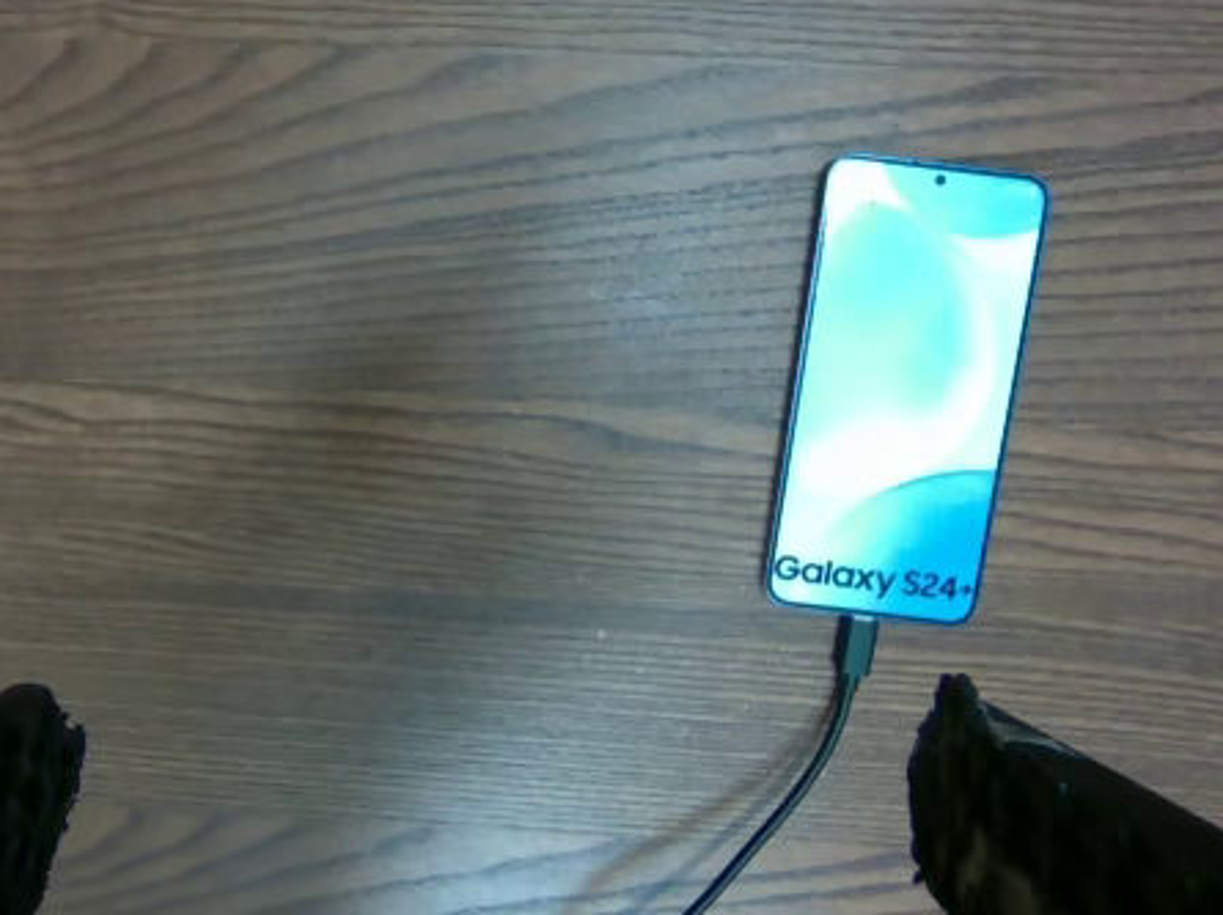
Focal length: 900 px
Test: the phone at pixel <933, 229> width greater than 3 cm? Yes
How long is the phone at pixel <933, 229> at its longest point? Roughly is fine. 16 cm, roughly.
